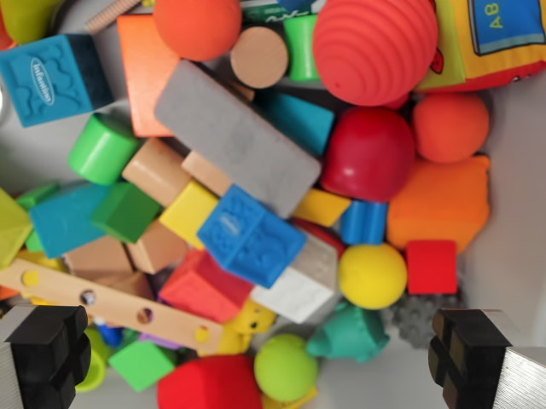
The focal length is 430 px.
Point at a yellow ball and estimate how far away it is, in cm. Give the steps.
Position in the image: (372, 274)
Endpoints: (339, 278), (407, 275)
Size in the image = √((407 - 339)² + (278 - 275)²) = 68 px
True size ≈ 6.0 cm
Distance = focal length × true size / size in the image = 430 × 6.0 / 68 = 37.9 cm
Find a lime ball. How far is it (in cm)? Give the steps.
Position in the image: (284, 367)
Endpoints: (258, 384), (308, 354)
Size in the image = √((308 - 258)² + (384 - 354)²) = 58 px
True size ≈ 5.5 cm
Distance = focal length × true size / size in the image = 430 × 5.5 / 58 = 40.8 cm
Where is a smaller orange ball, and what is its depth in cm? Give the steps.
Position in the image: (450, 128)
Endpoints: (413, 128), (488, 128)
Size in the image = 488 - 413 = 75 px
True size ≈ 5.6 cm
Distance = focal length × true size / size in the image = 430 × 5.6 / 75 = 32.1 cm
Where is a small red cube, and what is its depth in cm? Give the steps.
Position in the image: (430, 267)
Endpoints: (430, 240), (430, 293)
Size in the image = 293 - 240 = 53 px
True size ≈ 4.7 cm
Distance = focal length × true size / size in the image = 430 × 4.7 / 53 = 38.1 cm
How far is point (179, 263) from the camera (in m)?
0.394
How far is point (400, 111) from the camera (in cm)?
37.8
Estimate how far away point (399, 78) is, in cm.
26.7
